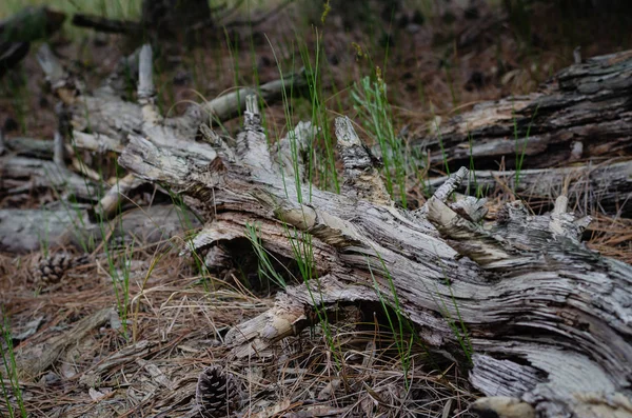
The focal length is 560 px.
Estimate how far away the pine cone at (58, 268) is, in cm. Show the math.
Edge pixels: (31, 272), (89, 261)
Physical size ≈ 28.9 cm
Size in pixels = sqrt((89 - 31)^2 + (272 - 261)^2) = 59 px
Depth = focal length * physical size / size in pixels = 560 * 28.9 / 59 = 274.3 cm
